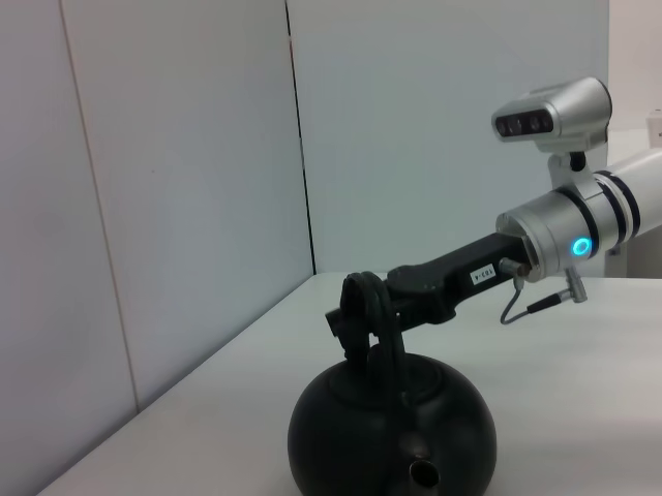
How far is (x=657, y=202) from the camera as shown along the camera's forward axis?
44.0 cm

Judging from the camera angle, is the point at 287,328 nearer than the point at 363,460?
No

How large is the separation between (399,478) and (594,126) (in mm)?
253

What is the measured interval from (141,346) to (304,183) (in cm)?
39.8

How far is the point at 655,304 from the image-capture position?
0.696m

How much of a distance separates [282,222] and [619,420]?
492 millimetres

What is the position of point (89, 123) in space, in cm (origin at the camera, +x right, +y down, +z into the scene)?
(-19.5, -10.6, 53.0)

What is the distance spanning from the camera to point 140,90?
586 mm

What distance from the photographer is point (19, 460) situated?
1.555 feet

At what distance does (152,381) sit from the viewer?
611 millimetres

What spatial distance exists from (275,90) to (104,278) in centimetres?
38.4

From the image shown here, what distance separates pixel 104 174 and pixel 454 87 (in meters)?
0.463

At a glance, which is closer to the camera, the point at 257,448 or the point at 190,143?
the point at 257,448

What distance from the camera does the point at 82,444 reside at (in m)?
0.532

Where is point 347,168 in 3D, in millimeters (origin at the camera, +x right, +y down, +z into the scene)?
(32, -116, 890)

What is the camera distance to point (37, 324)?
487 mm

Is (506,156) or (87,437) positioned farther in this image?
(506,156)

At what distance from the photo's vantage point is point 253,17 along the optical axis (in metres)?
0.772

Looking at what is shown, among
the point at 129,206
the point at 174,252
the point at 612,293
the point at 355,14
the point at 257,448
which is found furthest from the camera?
the point at 355,14

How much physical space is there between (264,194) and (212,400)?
0.984ft

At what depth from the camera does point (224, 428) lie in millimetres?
543

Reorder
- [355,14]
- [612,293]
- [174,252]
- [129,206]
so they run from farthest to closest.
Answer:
[355,14] → [612,293] → [174,252] → [129,206]

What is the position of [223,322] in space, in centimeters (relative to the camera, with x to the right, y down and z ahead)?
(-11.5, 8.4, 72.6)
